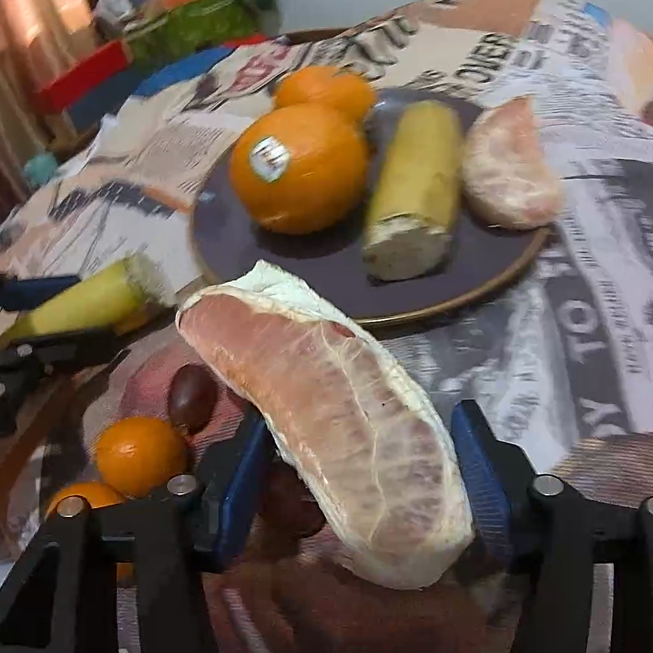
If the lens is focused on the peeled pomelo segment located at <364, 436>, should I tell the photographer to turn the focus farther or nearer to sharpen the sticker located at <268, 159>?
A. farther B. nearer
A
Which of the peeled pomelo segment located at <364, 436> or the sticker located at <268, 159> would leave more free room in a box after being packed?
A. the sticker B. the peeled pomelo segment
A
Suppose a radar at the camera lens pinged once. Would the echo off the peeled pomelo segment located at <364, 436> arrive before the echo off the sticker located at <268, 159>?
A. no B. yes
B
